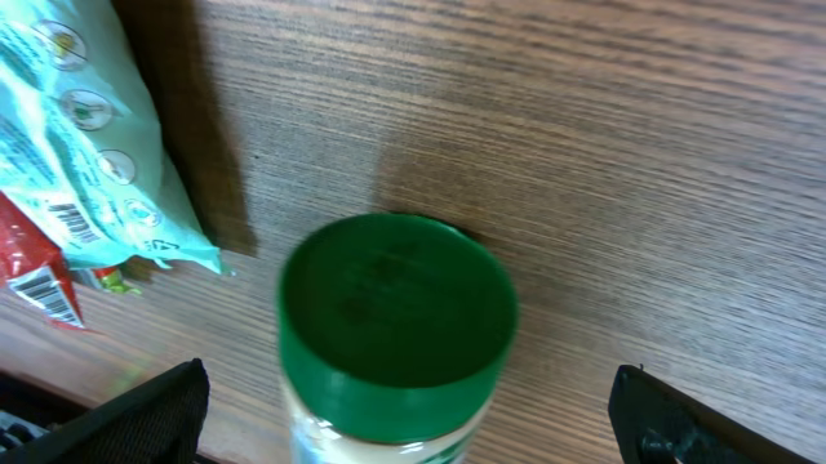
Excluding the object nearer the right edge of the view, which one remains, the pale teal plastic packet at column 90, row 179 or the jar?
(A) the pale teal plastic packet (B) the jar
A

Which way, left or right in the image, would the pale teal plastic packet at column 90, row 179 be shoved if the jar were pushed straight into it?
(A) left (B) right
A

